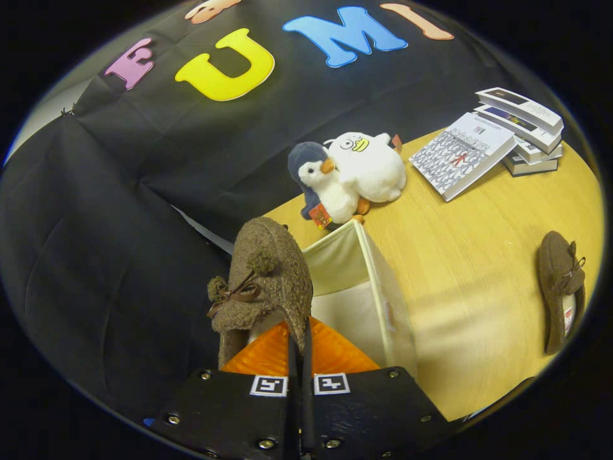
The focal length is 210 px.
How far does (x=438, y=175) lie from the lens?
366mm

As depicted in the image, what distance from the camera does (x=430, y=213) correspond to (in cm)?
37.5

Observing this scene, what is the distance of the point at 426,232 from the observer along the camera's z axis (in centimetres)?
35.9

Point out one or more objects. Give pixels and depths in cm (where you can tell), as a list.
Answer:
- white duck (370, 166): 39.9 cm
- brown fuzzy shoe (268, 275): 14.1 cm
- wooden table (472, 255): 27.4 cm
- open cream fabric storage box (370, 281)
- open booklet (460, 153): 33.0 cm
- penguin (322, 183): 41.5 cm

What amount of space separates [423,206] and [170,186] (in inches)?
36.67

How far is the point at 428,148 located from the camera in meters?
0.420

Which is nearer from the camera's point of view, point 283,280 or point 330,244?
point 283,280

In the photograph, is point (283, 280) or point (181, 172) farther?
point (181, 172)

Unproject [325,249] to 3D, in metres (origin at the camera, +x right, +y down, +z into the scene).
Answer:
(0.025, 0.029, 0.275)

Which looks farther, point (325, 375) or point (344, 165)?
point (344, 165)

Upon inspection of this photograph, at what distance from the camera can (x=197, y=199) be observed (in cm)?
83.2

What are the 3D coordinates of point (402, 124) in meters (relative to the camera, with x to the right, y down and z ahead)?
(0.346, -0.434, 0.605)

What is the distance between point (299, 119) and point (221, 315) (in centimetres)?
70.0

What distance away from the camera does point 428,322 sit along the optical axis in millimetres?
267

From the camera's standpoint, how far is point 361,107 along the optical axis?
57.6 centimetres

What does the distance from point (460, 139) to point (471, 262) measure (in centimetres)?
31.4

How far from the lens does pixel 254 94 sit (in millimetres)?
540

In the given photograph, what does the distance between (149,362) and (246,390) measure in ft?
2.556
